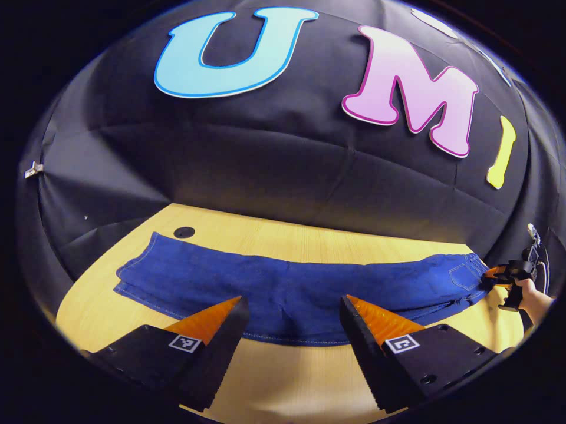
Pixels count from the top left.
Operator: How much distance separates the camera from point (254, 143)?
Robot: Point (254, 143) sits 31.5 cm from the camera.
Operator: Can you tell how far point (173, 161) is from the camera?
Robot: Looking through the camera, point (173, 161) is about 34.5 cm away.
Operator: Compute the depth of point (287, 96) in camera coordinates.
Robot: The distance between the lens and point (287, 96) is 25.5 cm.
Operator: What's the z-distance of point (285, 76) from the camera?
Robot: Measured from the camera, point (285, 76) is 23.0 cm away.
